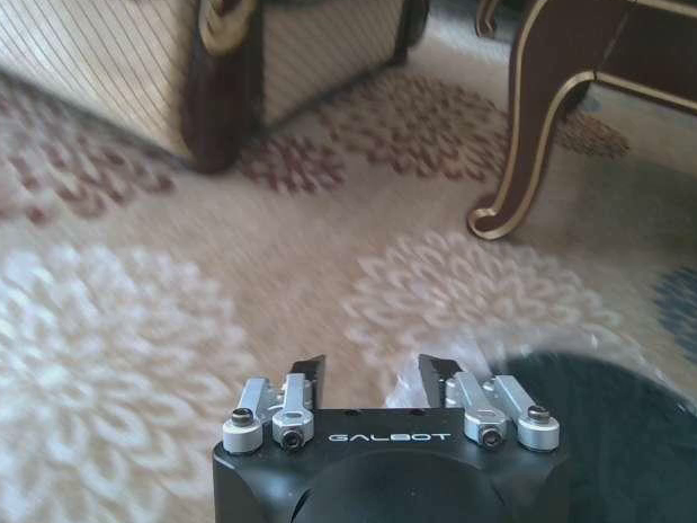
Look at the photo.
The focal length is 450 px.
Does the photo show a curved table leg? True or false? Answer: true
